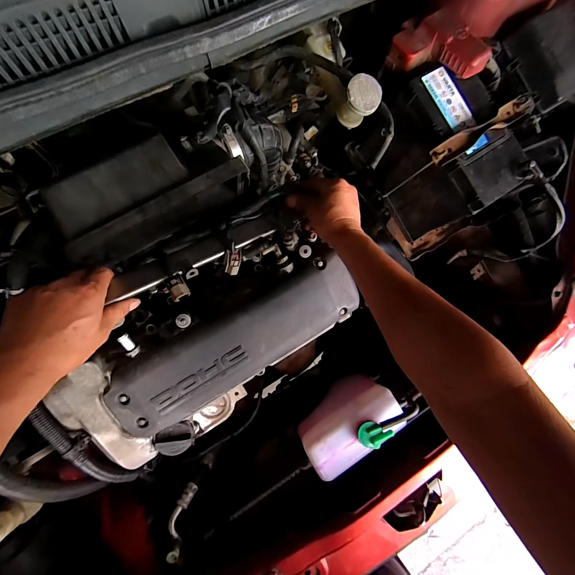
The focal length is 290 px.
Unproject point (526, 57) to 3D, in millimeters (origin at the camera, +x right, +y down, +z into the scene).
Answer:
(396, -381, 479)

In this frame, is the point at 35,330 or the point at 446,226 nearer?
the point at 35,330

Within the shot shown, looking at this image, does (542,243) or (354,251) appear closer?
(354,251)

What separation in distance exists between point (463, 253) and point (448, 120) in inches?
13.96

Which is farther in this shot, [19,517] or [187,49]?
[19,517]

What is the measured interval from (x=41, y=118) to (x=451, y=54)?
532 mm

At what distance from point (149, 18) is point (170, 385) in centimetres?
41.1

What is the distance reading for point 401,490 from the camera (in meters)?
0.46

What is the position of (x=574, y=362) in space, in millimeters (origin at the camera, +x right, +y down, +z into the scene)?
(1525, 400, 1540)

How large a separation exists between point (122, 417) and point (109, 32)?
1.447ft

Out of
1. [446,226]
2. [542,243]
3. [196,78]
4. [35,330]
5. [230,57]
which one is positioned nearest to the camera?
[35,330]

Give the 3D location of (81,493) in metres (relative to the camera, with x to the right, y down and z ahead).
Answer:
(-0.319, 0.319, 0.448)

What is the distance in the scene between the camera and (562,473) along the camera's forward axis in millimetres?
197

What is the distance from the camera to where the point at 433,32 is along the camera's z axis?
0.44 meters

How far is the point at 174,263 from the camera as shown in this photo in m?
0.37

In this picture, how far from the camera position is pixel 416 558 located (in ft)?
4.26

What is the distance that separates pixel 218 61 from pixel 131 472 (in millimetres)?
572

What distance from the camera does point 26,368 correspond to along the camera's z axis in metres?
0.24

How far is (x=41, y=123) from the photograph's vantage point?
0.26 meters

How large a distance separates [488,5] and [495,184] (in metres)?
0.29

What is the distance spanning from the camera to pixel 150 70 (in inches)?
10.59

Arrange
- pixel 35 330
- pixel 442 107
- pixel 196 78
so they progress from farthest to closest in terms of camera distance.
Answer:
pixel 442 107 > pixel 196 78 > pixel 35 330

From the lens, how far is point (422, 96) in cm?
44.0
